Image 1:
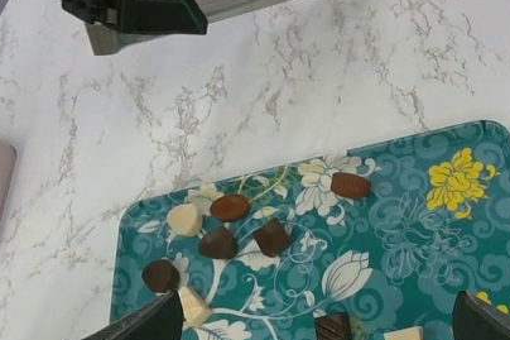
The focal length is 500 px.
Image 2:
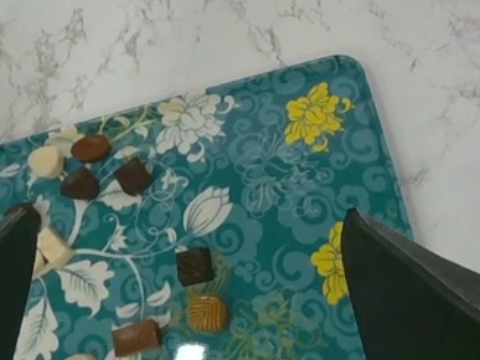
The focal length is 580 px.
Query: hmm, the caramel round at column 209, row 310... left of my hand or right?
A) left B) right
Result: B) right
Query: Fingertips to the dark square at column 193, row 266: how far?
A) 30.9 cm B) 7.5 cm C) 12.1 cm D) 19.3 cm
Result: A) 30.9 cm
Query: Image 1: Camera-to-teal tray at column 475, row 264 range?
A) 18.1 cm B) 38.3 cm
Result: B) 38.3 cm
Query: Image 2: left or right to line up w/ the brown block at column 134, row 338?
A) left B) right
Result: A) left
